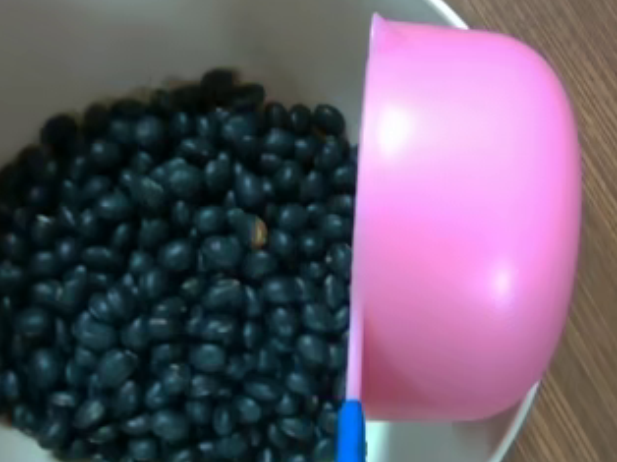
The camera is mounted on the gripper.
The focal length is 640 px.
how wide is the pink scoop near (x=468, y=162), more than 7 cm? No.
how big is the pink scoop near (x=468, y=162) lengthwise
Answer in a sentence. A ruler laid along the pink scoop near (x=468, y=162) would read about 7.0 cm.
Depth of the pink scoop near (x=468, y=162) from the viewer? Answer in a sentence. The image puts the pink scoop near (x=468, y=162) at a depth of 10.2 cm.
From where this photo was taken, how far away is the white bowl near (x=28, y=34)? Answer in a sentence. The white bowl near (x=28, y=34) sits 16.4 cm from the camera.
